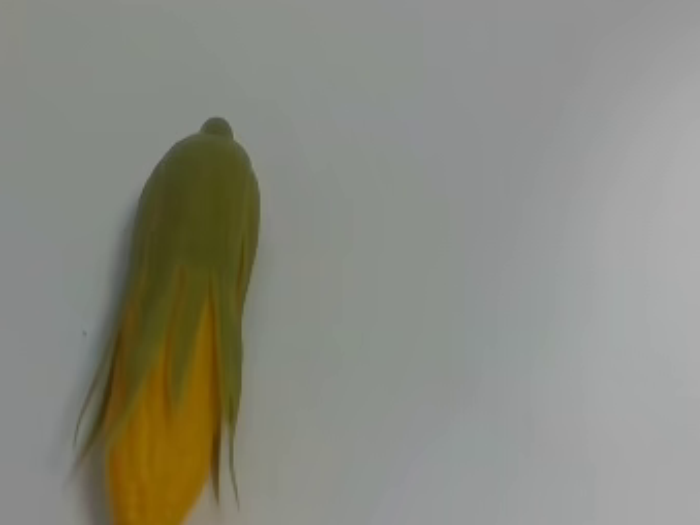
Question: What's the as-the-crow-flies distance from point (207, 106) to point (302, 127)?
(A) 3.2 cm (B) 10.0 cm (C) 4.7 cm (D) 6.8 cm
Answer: C

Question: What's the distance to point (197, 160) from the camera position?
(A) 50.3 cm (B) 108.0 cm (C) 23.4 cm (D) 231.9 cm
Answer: A

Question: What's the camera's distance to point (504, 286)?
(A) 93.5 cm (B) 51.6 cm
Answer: B

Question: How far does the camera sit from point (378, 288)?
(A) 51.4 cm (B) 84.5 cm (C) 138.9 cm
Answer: A

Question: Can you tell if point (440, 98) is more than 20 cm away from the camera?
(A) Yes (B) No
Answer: A

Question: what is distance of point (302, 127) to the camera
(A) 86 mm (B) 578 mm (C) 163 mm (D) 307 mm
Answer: B

